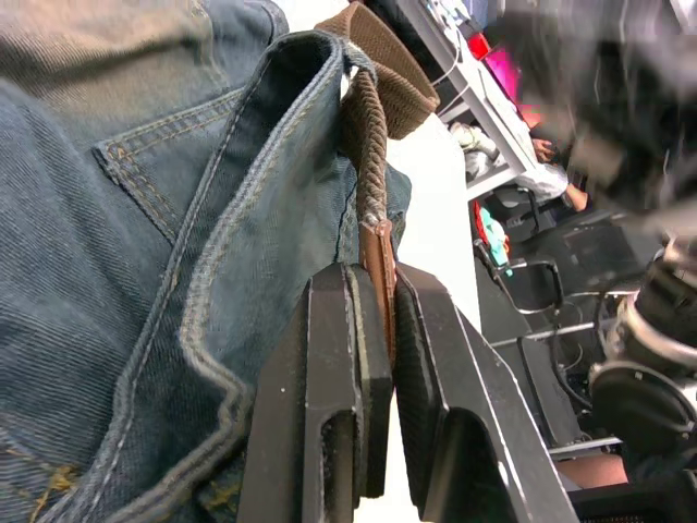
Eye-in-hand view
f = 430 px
(1) Which is at a greater distance from the camera, point (196, 46) or point (315, 388)?
a. point (196, 46)
b. point (315, 388)
Solution: a. point (196, 46)
(2) Range to point (73, 201)?
a. 28 cm
b. 13 cm
Solution: b. 13 cm
(3) How far from the camera would you say point (63, 143) is?
a. 30 cm
b. 14 cm
c. 20 cm
Solution: b. 14 cm
(4) For this image, determine the depth of point (350, 69).
a. 6 cm
b. 9 cm
c. 12 cm
Solution: c. 12 cm
